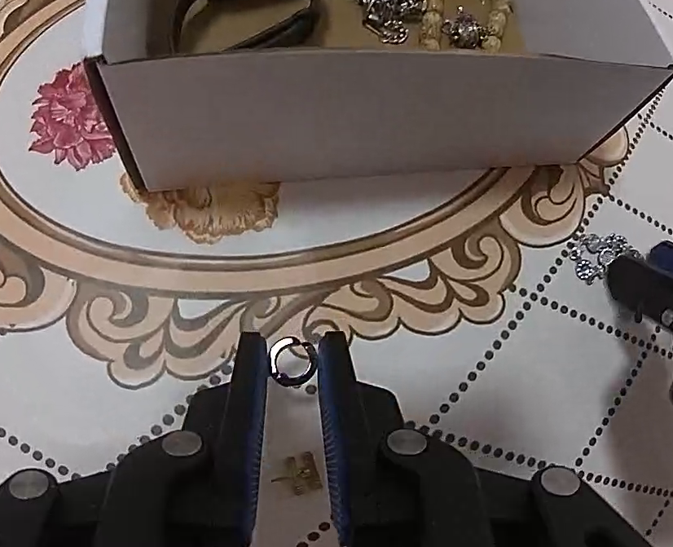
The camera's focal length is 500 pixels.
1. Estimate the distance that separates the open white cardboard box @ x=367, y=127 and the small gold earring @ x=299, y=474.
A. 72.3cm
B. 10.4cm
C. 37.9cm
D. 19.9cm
B. 10.4cm
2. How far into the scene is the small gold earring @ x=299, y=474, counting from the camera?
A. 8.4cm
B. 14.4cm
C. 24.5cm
B. 14.4cm
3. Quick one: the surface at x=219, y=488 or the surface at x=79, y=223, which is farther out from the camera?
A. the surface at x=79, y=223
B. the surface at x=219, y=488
A. the surface at x=79, y=223
